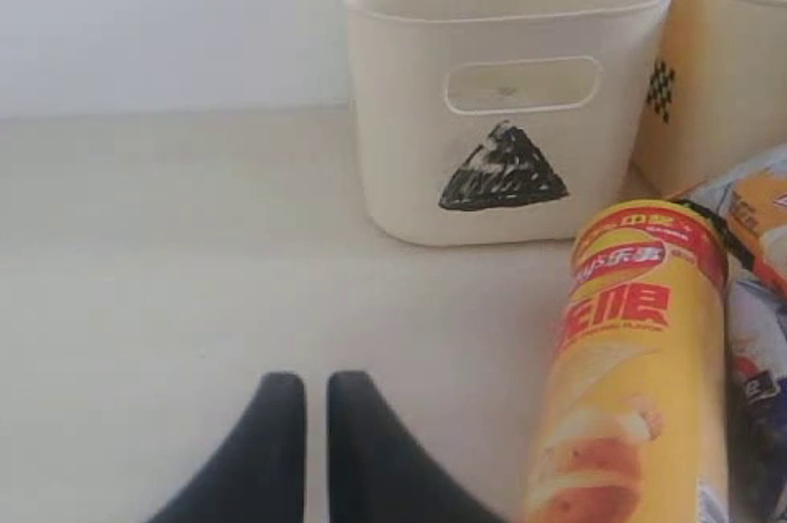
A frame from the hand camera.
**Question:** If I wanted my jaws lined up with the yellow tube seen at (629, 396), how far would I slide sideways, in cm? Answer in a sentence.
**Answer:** The left-right offset of the yellow tube seen at (629, 396) with respect to the end effector is 10.4 centimetres right.

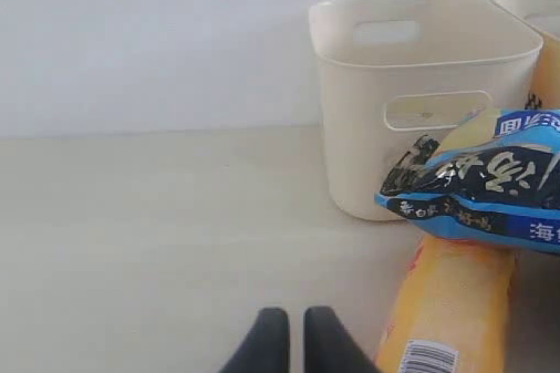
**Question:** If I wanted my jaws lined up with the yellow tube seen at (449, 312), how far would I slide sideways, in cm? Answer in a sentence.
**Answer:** The left-right offset of the yellow tube seen at (449, 312) with respect to the end effector is 7.6 centimetres right.

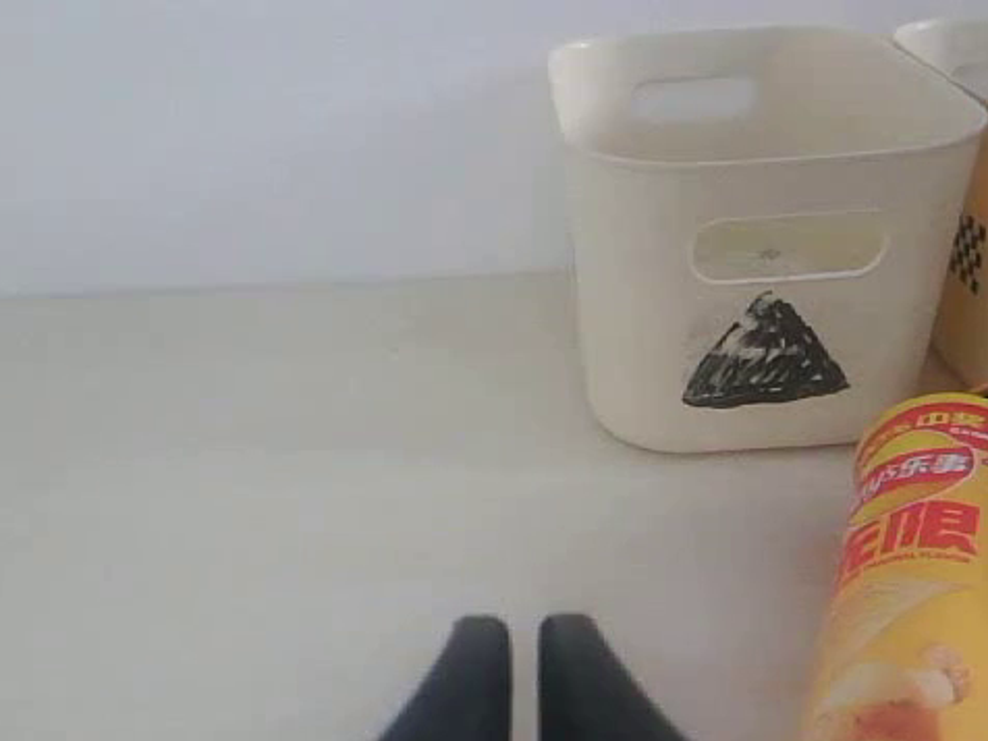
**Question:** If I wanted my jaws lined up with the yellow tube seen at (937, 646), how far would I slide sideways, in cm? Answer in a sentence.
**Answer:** The left-right offset of the yellow tube seen at (937, 646) with respect to the end effector is 10.6 centimetres right.

